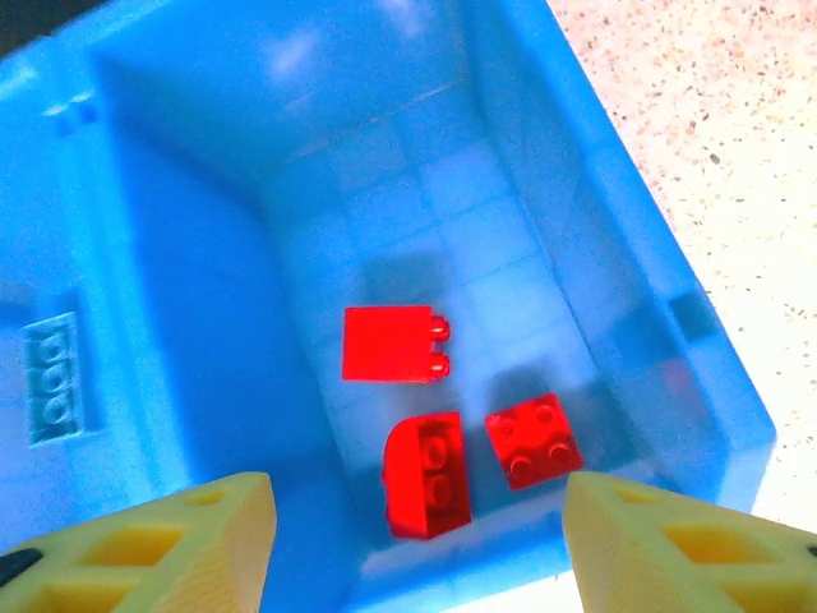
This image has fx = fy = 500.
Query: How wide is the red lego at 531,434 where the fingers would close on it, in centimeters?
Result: 3.2 centimeters
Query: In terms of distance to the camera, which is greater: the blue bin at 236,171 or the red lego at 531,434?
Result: The blue bin
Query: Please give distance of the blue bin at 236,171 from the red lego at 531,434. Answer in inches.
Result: 7.6 inches
